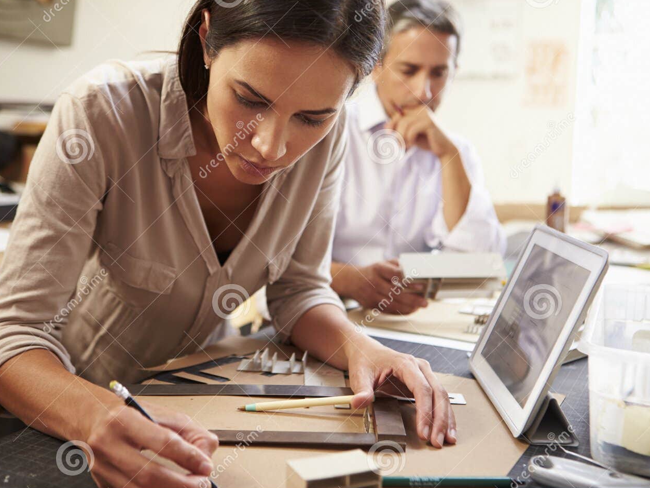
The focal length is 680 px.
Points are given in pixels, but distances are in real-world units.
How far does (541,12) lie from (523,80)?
0.49 metres

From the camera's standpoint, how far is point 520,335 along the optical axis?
3.47ft

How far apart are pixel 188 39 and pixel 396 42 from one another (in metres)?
1.19

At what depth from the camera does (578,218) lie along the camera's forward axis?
3.03m

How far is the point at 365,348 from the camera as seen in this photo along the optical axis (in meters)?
1.13

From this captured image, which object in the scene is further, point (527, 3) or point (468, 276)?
point (527, 3)

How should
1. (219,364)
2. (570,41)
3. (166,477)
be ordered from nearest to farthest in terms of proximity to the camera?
(166,477) < (219,364) < (570,41)

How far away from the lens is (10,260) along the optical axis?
1.00m

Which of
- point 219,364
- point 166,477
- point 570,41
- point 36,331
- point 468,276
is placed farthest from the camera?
point 570,41

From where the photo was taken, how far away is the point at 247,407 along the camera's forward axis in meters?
0.97

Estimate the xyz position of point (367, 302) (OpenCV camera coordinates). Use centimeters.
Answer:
(10, 14, 161)

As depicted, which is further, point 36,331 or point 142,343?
point 142,343

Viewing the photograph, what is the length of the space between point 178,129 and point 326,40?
0.34m

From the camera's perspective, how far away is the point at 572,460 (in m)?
0.84

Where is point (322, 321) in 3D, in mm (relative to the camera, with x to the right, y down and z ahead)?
(-5, 147, 1282)

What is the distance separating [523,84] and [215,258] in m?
4.29

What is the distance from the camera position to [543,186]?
5106mm

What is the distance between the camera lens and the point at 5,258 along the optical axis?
3.27 feet

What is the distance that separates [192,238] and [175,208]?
66 millimetres

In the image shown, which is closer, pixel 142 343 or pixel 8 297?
pixel 8 297

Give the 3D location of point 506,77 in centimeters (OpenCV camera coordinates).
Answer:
(135, -124, 504)

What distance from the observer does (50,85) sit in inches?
109

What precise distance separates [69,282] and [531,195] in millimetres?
4589
